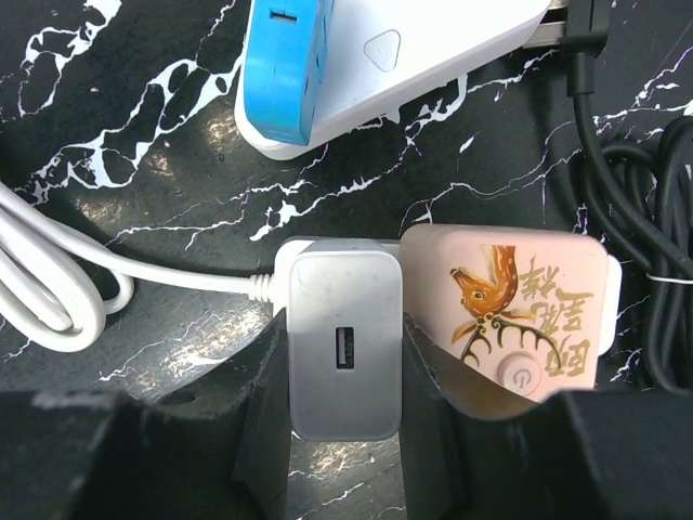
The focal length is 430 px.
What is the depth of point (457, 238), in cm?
12.6
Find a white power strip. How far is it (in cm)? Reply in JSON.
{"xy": [393, 49], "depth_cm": 16.3}
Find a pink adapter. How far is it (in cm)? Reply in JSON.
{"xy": [518, 302], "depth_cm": 12.8}
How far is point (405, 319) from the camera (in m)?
0.132
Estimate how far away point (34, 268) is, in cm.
17.2
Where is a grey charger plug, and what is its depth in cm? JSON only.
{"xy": [344, 281], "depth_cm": 11.4}
